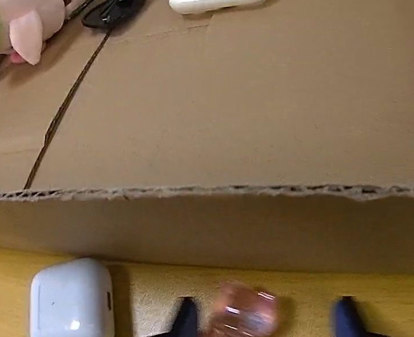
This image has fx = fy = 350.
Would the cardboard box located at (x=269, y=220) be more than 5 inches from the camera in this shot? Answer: No
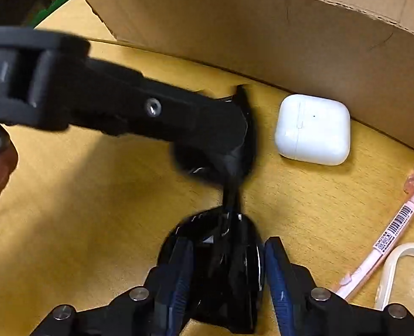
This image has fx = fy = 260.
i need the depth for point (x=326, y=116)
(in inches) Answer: Its depth is about 5.2 inches.
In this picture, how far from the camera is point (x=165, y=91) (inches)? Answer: About 3.1 inches from the camera.
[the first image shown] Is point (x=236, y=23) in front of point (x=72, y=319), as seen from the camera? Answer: No
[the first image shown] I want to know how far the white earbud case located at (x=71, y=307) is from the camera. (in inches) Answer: 5.1 inches, roughly.
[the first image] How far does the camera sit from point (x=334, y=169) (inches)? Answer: It's roughly 5.6 inches from the lens.
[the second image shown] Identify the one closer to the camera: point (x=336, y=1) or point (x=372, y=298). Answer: Going with point (x=372, y=298).
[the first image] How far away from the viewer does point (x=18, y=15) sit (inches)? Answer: It's roughly 9.8 inches from the lens.
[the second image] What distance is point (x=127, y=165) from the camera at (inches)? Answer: Looks like 6.8 inches.
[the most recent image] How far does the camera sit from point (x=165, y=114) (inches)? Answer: Looks like 3.1 inches.
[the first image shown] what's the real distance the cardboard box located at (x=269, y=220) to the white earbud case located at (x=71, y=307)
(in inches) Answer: 4.1 inches or so.
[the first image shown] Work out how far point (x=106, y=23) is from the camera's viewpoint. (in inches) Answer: About 10.4 inches.
